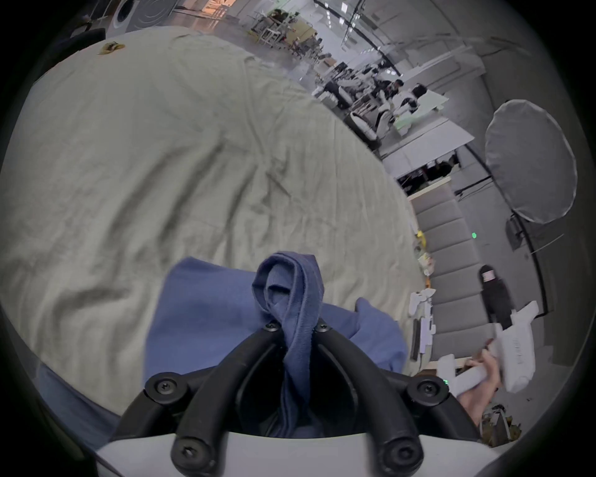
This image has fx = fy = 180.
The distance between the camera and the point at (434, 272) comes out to eighty-two centimetres.
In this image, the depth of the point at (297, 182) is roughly thirty-three centimetres.
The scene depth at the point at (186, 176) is nineteen centimetres.
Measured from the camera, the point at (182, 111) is twenty-one centimetres away.
